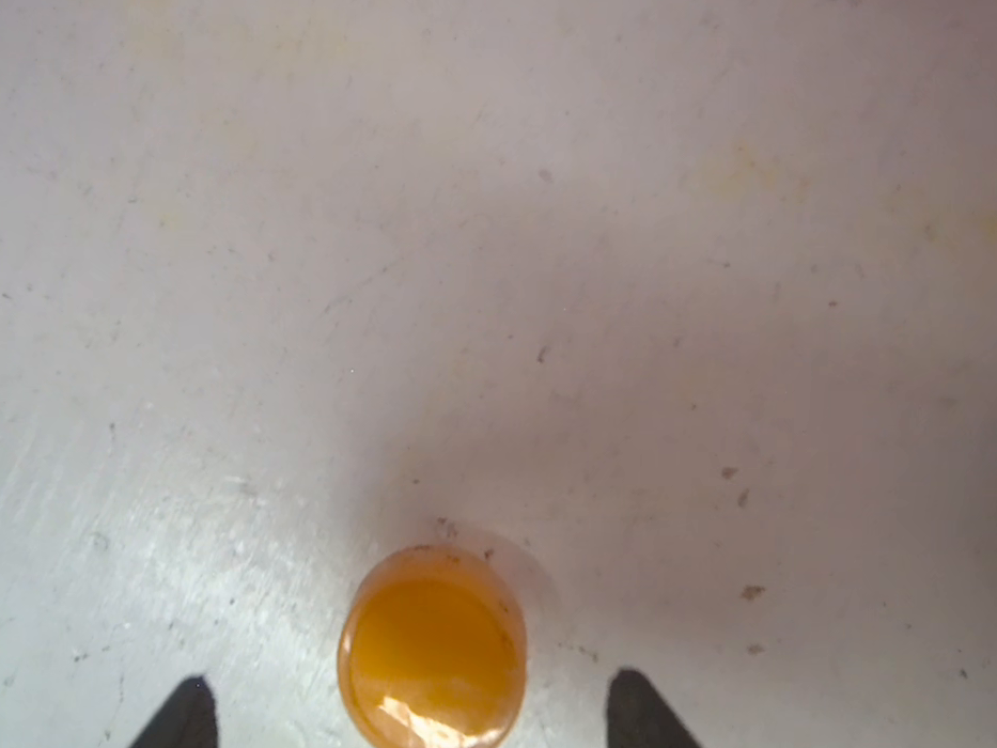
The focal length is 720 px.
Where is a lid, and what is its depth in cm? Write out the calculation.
Location: (433, 661)
Edge pixels: (337, 658), (527, 658)
Apparent span = 527 − 337 = 190 px
True span ≈ 3.3 cm
Distance = focal length × true span / apparent span = 720 × 3.3 / 190 = 12.5 cm
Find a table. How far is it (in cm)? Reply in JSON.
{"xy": [427, 111], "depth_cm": 13.3}
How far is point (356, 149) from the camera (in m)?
0.14
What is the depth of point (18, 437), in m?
0.14
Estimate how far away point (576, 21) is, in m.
0.13
